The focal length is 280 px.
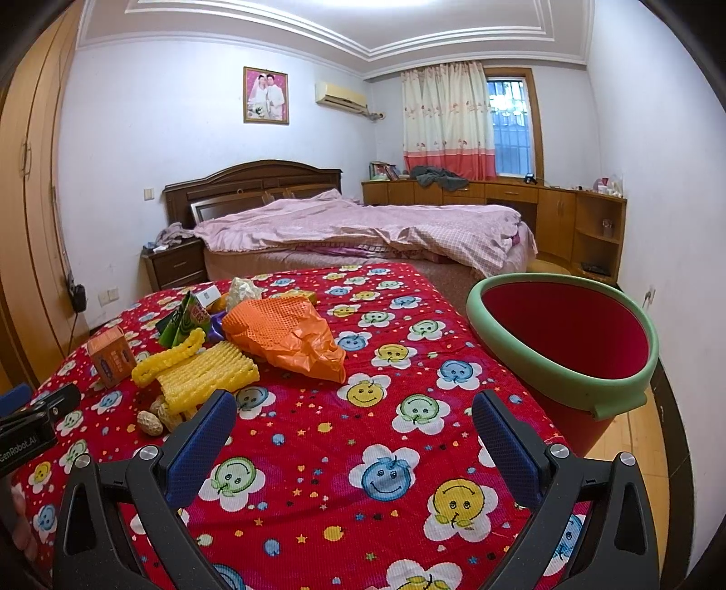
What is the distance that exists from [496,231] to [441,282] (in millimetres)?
545

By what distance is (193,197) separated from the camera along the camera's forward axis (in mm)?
1842

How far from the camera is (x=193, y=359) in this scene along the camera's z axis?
20.5 cm

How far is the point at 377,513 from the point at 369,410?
0.247ft

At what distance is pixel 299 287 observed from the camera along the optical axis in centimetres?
42.3

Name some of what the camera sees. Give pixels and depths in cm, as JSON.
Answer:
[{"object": "red desk", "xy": [318, 454], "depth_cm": 14.7}]

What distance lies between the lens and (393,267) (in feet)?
1.586

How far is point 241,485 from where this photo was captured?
0.404 ft

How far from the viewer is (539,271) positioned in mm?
2171

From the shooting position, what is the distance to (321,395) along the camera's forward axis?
0.196 m

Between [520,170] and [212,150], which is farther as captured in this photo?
[520,170]

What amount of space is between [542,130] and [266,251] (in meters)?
3.235

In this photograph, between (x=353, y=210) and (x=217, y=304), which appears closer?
(x=217, y=304)

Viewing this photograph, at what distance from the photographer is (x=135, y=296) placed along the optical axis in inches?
64.67

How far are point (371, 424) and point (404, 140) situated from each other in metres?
3.884

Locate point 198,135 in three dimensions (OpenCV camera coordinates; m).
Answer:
(-1.321, -1.467, 1.725)

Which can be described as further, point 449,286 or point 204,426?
point 449,286

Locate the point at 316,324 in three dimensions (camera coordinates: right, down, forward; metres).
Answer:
(-0.037, 0.013, 0.252)
